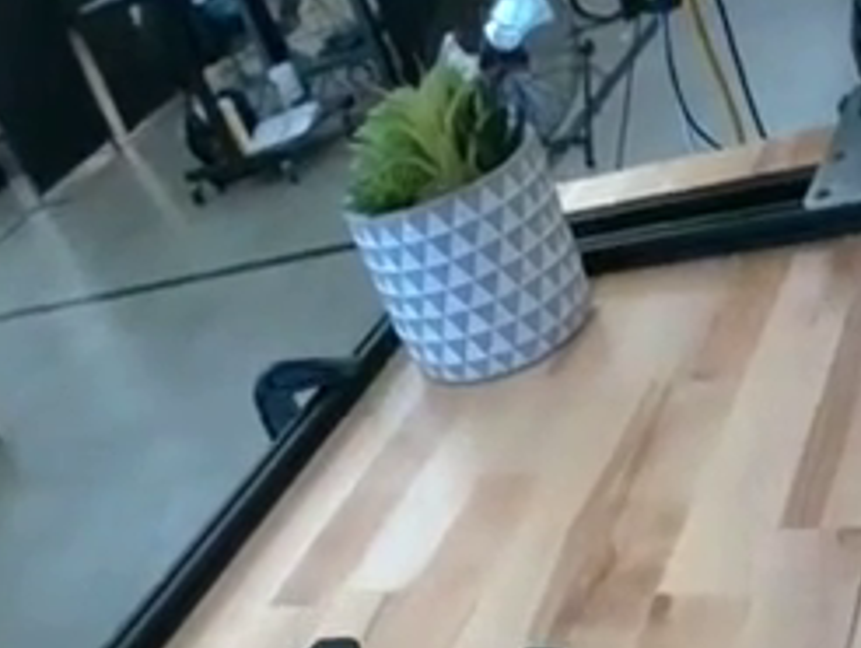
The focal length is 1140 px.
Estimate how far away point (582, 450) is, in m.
0.625
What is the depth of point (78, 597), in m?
2.610
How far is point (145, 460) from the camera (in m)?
3.074
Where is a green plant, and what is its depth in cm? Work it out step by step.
Location: (442, 134)
Endpoints: (350, 184), (496, 101)
Span in pixels = √((496 − 350)² + (184 − 101)²) = 168 px
Actual span ≈ 10.5 cm
Depth = focal length × actual span ÷ span in pixels = 1140 × 10.5 ÷ 168 = 71.2 cm
